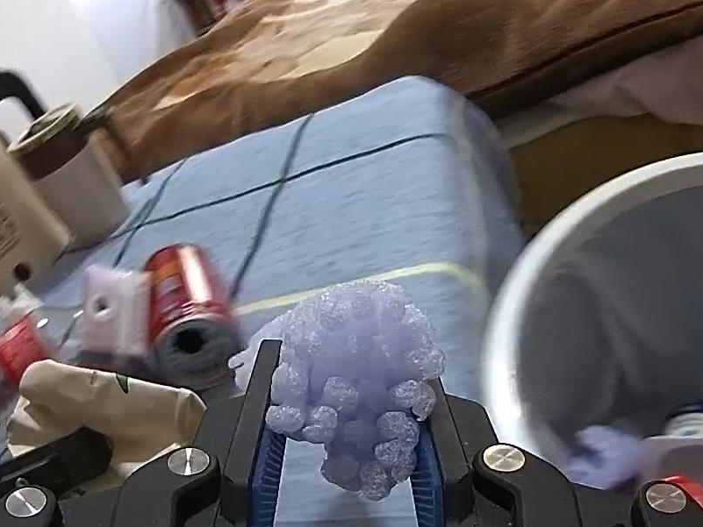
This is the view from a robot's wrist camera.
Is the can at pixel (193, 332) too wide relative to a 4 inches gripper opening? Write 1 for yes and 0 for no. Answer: 0
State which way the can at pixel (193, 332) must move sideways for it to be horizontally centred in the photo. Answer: right
